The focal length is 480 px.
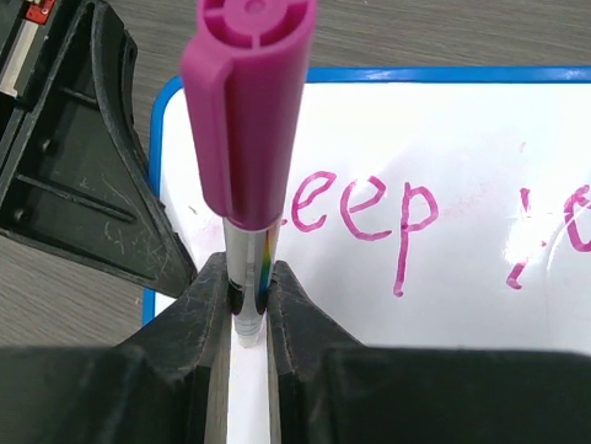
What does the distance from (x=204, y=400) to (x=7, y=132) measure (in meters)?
0.16

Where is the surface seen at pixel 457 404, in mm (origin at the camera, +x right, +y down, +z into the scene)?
(11, 12, 34)

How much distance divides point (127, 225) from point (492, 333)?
0.14 meters

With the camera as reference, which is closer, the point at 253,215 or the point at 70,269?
the point at 253,215

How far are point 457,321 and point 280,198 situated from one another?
0.401 feet

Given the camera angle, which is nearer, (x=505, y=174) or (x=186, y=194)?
(x=505, y=174)

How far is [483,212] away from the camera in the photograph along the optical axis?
170 mm

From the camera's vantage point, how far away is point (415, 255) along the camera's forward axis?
0.584 feet

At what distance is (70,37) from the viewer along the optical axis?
17.6 centimetres

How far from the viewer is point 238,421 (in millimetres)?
202

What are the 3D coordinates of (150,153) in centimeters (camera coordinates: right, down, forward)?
(-6.0, -2.9, 19.5)

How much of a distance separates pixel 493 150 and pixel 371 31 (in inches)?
8.19

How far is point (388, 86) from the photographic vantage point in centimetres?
17.7

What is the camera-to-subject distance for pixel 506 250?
0.17 m

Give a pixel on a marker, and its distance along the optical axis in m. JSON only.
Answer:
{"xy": [248, 102], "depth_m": 0.053}

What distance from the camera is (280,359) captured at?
0.242ft

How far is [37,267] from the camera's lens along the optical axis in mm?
318

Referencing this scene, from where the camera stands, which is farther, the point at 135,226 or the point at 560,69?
the point at 135,226
